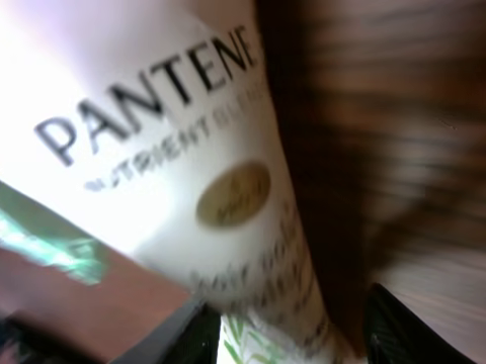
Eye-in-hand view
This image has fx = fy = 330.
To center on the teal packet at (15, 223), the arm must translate left.
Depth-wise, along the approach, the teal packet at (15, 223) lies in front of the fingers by 0.040 m.
